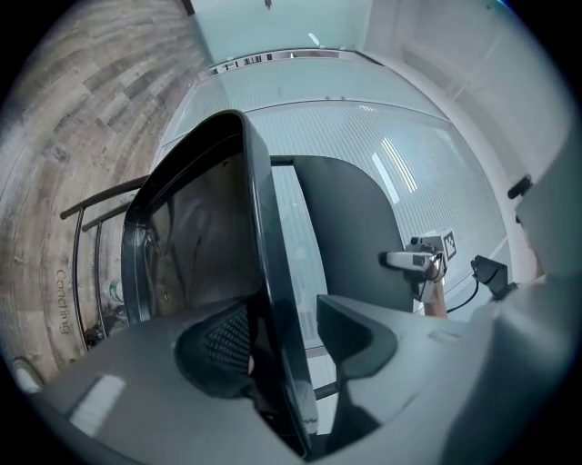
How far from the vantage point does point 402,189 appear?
425 mm

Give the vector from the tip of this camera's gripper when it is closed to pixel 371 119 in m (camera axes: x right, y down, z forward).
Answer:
(0.406, -0.615, 0.400)

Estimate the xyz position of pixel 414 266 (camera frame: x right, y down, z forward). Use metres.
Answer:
(0.276, 0.079, 0.234)

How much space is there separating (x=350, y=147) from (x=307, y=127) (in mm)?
210

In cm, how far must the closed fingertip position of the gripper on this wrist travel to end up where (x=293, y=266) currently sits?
31.7

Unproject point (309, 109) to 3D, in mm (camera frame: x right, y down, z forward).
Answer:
(103, -606, 543)

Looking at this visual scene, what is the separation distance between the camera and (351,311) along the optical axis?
0.063 meters

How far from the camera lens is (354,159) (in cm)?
46.8

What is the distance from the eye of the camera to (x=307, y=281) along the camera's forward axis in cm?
40.7

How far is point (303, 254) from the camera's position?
0.427 metres

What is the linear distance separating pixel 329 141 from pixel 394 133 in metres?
0.366

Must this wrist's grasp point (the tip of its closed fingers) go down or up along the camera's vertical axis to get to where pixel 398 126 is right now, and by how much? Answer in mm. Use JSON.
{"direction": "up", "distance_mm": 604}

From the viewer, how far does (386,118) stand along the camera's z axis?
20.11 inches

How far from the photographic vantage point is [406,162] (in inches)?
17.67

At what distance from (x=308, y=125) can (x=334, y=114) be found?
15.7 cm

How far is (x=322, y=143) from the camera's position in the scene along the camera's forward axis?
0.497 metres

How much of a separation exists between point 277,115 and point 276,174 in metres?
0.357

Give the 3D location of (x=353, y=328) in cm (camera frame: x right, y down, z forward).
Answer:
(3.2, 4.9, 5.6)

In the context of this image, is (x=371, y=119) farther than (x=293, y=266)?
Yes

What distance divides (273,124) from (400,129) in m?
0.655

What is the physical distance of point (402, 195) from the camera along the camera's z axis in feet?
1.377

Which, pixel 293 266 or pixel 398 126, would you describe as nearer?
pixel 293 266

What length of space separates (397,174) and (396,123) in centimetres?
38.5
